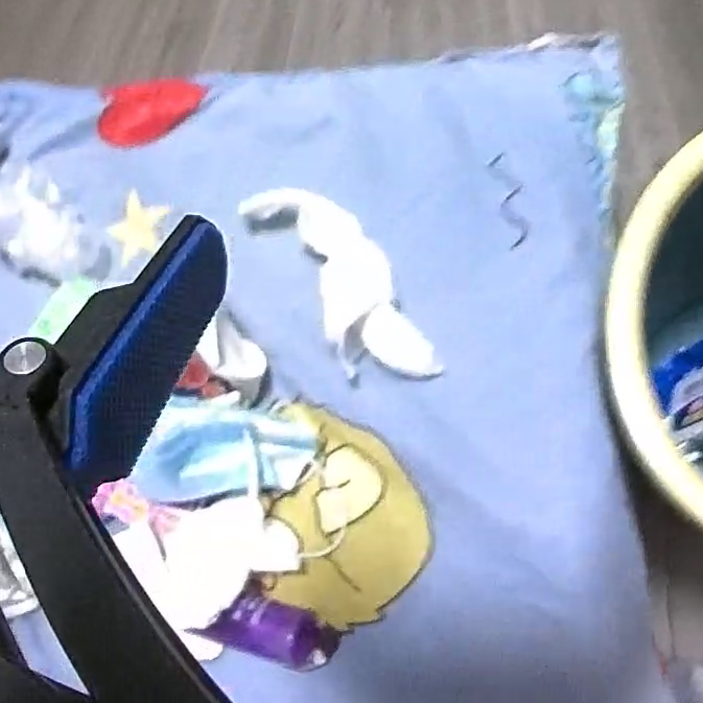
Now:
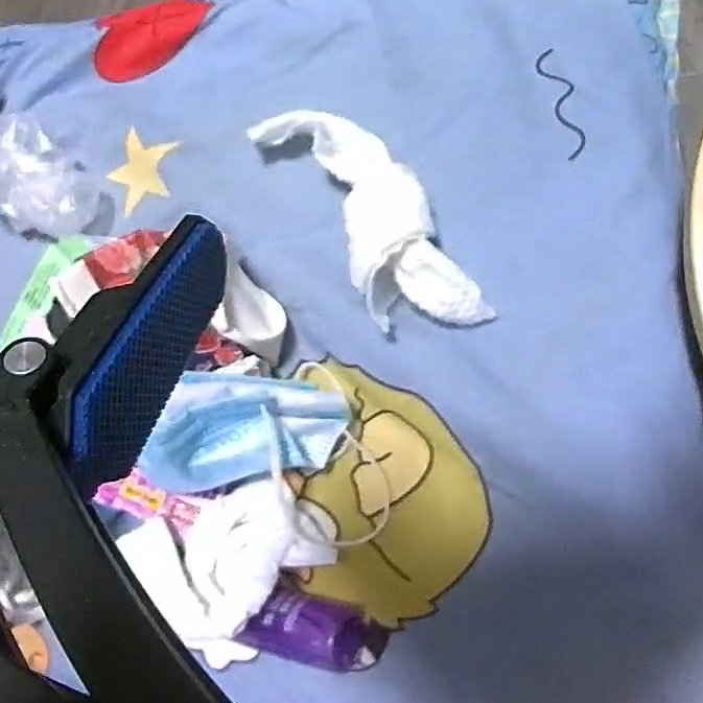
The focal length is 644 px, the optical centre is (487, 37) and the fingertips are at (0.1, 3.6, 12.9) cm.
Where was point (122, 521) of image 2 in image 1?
[112, 525]
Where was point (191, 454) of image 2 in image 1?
[181, 467]
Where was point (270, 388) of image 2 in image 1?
[250, 416]
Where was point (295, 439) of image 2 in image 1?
[269, 462]
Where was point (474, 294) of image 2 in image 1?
[427, 351]
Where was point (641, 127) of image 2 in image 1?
[572, 226]
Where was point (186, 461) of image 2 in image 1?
[176, 473]
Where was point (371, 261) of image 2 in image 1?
[342, 319]
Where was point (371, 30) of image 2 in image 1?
[347, 126]
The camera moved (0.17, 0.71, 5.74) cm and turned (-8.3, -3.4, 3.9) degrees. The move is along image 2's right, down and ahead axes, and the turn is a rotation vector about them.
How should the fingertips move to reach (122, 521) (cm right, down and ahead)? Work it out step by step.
Same point in image 1: (112, 525)
Lens distortion: too large to triangulate
Depth by eye ≈ 17.3 cm
Right of the camera ≈ -14.8 cm
Down from the camera ≈ 19.7 cm
From the fingertips = (right, down, depth) - fingertips = (-14.8, 19.7, 17.3) - (0.1, 3.6, 12.9) = (-14.9, 16.1, 4.4) cm
Would closing now pinch that exact spot? no
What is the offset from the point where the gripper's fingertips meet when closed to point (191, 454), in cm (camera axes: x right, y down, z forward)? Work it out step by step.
Same point in image 1: (181, 467)
Lens distortion: too large to triangulate
Depth by eye ≈ 18.1 cm
Right of the camera ≈ -10.8 cm
Down from the camera ≈ 15.3 cm
From the fingertips = (right, down, depth) - fingertips = (-10.8, 15.3, 18.1) - (0.1, 3.6, 12.9) = (-10.9, 11.7, 5.2) cm
Would closing now pinch that exact spot? no
